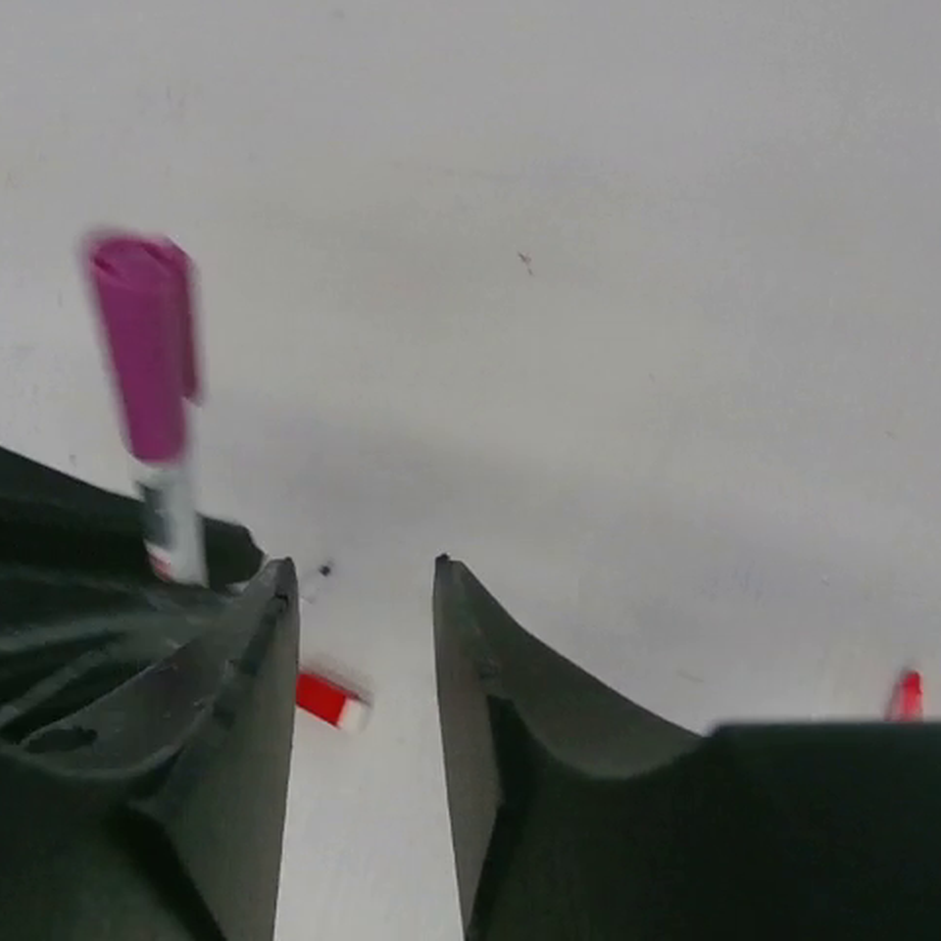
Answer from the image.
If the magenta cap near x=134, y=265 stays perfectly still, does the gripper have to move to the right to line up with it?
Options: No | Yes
No
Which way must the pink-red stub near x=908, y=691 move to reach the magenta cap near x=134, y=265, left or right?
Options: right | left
left
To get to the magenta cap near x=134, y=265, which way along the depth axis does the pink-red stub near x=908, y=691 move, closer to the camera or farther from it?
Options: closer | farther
closer
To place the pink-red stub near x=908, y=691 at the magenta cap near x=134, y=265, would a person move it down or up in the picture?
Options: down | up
up
